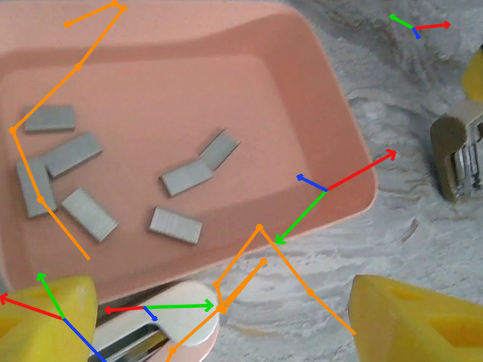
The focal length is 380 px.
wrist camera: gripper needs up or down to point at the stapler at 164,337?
Down.

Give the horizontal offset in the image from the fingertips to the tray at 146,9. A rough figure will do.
Left by 39 mm.

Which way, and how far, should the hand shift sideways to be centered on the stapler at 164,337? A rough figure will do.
Left by 24 mm.

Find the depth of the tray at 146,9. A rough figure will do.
Roughly 191 mm.

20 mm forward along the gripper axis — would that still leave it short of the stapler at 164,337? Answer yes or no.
Yes.

